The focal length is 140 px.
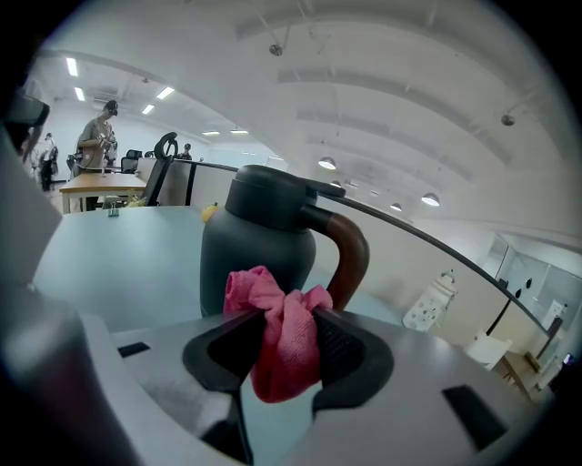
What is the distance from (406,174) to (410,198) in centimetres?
128.1

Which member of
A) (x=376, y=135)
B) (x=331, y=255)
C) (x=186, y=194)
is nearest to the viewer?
(x=331, y=255)

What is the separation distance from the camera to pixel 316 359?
0.266 ft

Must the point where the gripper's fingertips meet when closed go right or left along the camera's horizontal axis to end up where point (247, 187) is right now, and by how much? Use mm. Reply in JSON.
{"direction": "left", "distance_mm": 30}

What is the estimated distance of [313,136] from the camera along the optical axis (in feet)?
13.050

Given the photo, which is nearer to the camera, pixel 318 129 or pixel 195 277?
pixel 195 277

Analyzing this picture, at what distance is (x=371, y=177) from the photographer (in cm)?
473.1

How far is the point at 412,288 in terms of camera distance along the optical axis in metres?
0.346

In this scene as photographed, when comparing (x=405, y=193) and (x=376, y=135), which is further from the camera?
(x=405, y=193)

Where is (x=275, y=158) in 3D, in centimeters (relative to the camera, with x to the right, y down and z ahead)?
(-57.6, -298.7, 477.0)

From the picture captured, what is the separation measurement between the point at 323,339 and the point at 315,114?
460.1 centimetres

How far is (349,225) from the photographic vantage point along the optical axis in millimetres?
96

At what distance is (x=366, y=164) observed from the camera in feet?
13.869

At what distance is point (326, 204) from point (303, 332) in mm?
391

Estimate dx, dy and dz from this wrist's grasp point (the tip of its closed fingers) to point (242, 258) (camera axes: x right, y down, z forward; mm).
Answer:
(-33, -35, 5)

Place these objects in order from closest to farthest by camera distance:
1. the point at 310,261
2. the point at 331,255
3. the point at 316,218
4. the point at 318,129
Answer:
the point at 316,218 < the point at 310,261 < the point at 331,255 < the point at 318,129

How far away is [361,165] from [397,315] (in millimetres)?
5567

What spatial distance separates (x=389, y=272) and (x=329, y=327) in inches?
16.34

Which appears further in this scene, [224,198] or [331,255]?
[224,198]

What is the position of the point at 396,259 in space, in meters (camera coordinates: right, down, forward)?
(0.326, 0.069, 0.360)

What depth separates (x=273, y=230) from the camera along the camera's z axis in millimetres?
116

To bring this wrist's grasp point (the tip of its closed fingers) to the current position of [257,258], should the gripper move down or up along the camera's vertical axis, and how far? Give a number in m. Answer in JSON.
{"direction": "up", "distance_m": 0.036}

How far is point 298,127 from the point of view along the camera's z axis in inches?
141.66

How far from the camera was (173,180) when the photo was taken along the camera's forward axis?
2.441ft

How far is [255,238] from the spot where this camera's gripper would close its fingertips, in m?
0.057

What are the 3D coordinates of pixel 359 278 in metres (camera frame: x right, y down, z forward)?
(0.051, 0.031, 0.093)

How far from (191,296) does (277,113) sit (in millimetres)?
4080
